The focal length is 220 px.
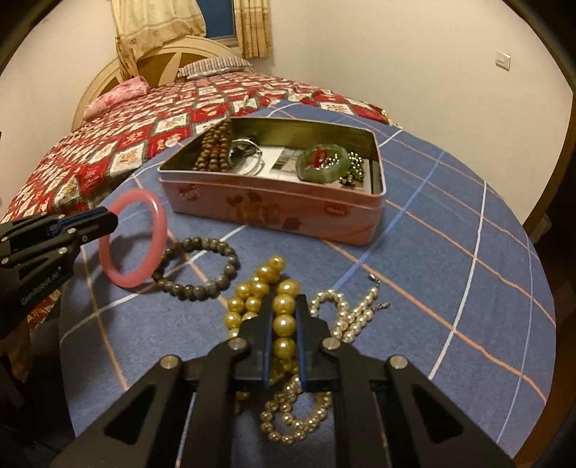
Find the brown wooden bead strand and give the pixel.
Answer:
[214, 151]

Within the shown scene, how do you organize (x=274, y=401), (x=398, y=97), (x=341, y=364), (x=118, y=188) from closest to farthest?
(x=341, y=364) → (x=274, y=401) → (x=118, y=188) → (x=398, y=97)

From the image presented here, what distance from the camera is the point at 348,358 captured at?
0.07 metres

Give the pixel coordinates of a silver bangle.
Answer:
(248, 155)

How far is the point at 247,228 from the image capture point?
0.606 feet

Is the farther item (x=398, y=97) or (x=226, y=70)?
(x=226, y=70)

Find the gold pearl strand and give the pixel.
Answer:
[284,305]

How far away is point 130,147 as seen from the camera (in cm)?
35.4

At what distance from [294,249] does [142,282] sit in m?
0.12

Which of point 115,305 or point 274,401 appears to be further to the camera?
point 115,305

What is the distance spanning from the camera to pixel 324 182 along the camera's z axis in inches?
8.07

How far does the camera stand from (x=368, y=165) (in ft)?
0.79

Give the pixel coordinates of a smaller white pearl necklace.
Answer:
[346, 317]

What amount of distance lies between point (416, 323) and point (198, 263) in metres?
0.17

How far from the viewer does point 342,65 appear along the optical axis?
54.46 inches

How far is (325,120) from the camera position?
1.096 ft

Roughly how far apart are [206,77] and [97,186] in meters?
1.61

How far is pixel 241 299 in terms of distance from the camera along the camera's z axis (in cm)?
12.7

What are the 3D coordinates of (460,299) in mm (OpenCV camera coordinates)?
(143, 43, 129)

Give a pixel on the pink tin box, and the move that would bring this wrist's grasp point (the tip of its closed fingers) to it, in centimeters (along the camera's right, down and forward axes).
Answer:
(270, 209), offset (-0.9, -6.4, 3.7)

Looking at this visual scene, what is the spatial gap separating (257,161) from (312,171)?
0.235 feet

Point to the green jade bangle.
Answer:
[322,164]

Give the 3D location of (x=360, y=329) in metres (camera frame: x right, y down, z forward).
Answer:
(0.049, 0.051, 0.122)
